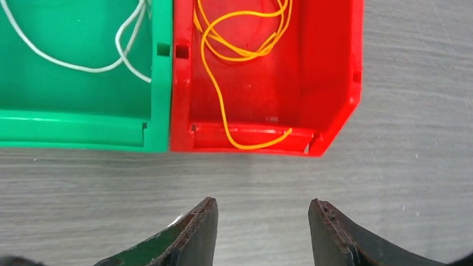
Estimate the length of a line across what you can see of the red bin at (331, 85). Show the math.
Actual size ≈ 12.1 cm
Edges: (173, 73), (362, 79)
Apparent size = √((362 - 173)² + (79 - 73)²) = 189 px
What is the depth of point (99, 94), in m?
0.22
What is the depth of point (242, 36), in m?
0.25
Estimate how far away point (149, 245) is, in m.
0.09
